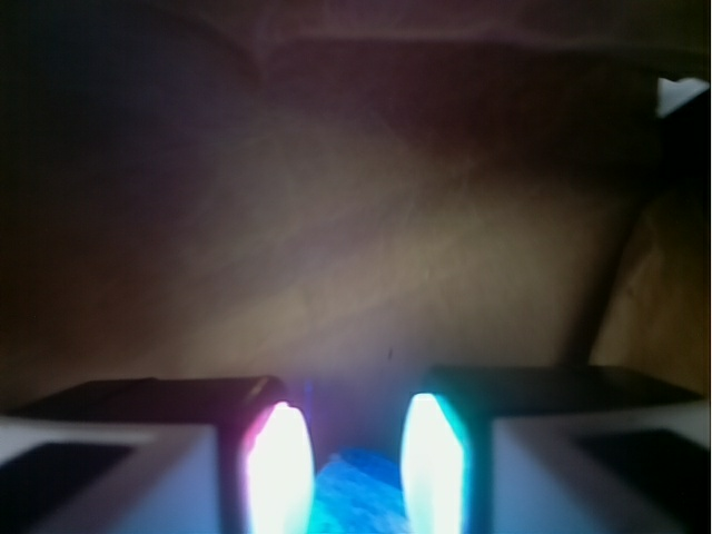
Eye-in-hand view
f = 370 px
What's the distance from my viewpoint to the surface at [135, 344]?
1. 9.6 cm
2. 5.2 cm
3. 32.6 cm
4. 17.7 cm
1.
The surface at [495, 144] to the surface at [135, 344], how far?
1. 1.3 cm
2. 10.9 cm
3. 2.6 cm
4. 5.4 cm
2.
Give me the range from the camera to the surface at [312, 397].
1. 4.7 cm
2. 9.4 cm
3. 19.1 cm
2.
I'd like to know the distance between the surface at [265, 187] and the surface at [240, 171].
0.8 cm
distance camera the surface at [288, 375]
1. 19.2 cm
2. 4.7 cm
3. 9.5 cm
4. 2.3 cm
3.
Camera distance of the surface at [75, 362]?
1. 14.3 cm
2. 6.3 cm
3. 9.5 cm
3.
